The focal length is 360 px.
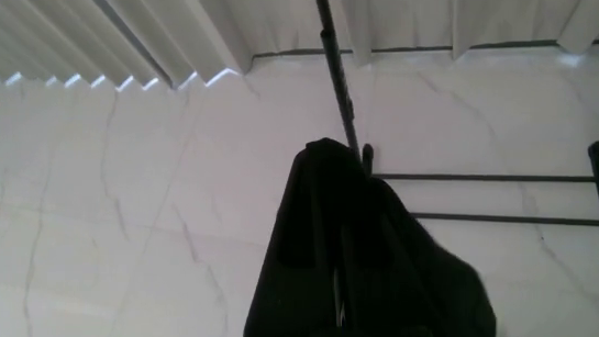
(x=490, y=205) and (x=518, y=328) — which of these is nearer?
(x=518, y=328)

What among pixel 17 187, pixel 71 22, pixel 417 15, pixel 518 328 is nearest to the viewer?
pixel 518 328

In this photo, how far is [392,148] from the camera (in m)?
1.345

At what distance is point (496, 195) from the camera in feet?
3.841

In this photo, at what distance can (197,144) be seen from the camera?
156.9 centimetres

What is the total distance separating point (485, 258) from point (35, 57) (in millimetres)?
2320

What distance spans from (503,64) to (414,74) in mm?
330

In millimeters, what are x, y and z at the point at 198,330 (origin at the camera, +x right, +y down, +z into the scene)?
(-338, 545, 1186)

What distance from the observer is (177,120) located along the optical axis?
1664 millimetres

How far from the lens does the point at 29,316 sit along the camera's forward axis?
136.8 centimetres

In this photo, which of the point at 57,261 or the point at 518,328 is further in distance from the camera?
the point at 57,261

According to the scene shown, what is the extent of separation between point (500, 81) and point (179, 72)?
1.398 meters

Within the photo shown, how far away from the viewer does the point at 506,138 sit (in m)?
1.255

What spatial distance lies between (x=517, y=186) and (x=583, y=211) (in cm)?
18.5

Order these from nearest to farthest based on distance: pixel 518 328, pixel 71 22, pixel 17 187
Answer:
pixel 518 328 → pixel 71 22 → pixel 17 187

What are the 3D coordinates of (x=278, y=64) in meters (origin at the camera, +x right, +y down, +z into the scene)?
(-0.098, -0.494, 1.678)

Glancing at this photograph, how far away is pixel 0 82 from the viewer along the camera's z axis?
2.203 m

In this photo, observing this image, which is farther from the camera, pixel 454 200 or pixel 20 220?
pixel 20 220

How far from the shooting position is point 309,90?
156.4 cm

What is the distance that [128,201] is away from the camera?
1.517 metres

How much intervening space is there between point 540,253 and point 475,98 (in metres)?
0.595

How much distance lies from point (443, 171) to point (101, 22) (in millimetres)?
1506

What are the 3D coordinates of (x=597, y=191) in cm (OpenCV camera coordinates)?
(91.0, 7.0, 110.0)
